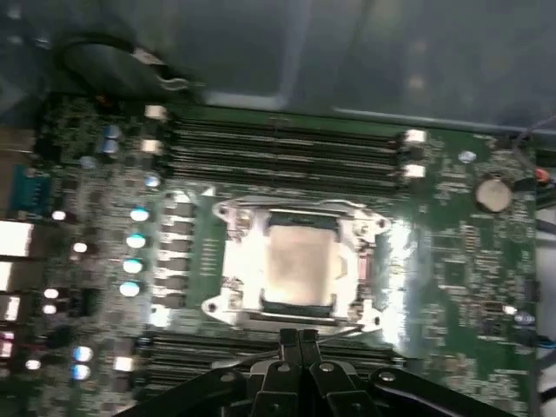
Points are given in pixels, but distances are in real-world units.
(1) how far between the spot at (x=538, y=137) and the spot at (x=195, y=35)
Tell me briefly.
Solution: Straight line: 0.214 metres.
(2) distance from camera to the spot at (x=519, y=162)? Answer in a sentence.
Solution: It's 0.213 metres away.
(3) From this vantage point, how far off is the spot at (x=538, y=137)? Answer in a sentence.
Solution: It's roughly 0.216 metres from the lens.
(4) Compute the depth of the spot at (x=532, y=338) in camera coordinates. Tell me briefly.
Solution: Somewhere near 0.197 metres.
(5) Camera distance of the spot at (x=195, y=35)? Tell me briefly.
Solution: Roughly 0.152 metres.
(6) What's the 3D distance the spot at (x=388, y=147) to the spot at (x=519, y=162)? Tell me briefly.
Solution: ~0.085 metres
